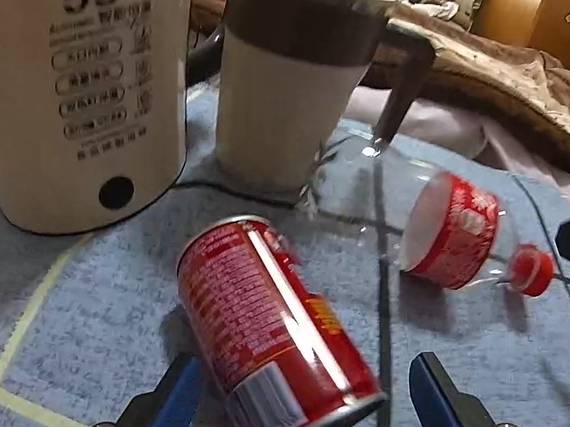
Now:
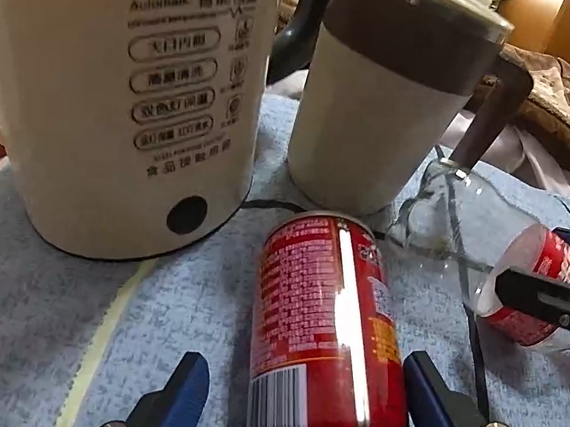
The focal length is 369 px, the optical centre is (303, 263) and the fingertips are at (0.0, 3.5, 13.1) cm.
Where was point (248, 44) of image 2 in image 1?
[149, 48]
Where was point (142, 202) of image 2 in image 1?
[75, 182]
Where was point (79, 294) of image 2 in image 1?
[29, 261]
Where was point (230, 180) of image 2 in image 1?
[153, 162]
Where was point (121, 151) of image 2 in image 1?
[55, 142]
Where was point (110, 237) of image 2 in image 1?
[53, 214]
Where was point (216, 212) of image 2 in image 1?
[143, 191]
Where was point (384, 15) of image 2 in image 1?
[272, 9]
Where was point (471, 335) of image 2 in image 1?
[381, 294]
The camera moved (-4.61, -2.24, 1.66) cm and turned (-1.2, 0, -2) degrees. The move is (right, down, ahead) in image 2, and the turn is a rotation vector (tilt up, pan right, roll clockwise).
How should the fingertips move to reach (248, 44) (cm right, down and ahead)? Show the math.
Same point in image 1: (149, 48)
Lens distortion: too large to triangulate
Depth by eye: about 11.7 cm
Right of the camera: about -2.0 cm
Down from the camera: about -8.0 cm
From the fingertips = (right, down, depth) - fingertips = (-2.0, -8.0, 11.7) - (0.0, 3.5, 13.1) = (-2.0, -11.5, -1.4) cm
Is that point where the fingertips would close? no
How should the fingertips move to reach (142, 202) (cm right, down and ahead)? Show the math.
Same point in image 1: (75, 182)
Lens distortion: too large to triangulate
Depth by eye: about 13.5 cm
Right of the camera: about -6.4 cm
Down from the camera: about -2.4 cm
From the fingertips = (right, down, depth) - fingertips = (-6.4, -2.4, 13.5) - (0.0, 3.5, 13.1) = (-6.4, -5.9, 0.4) cm
Is that point where the fingertips would close? no
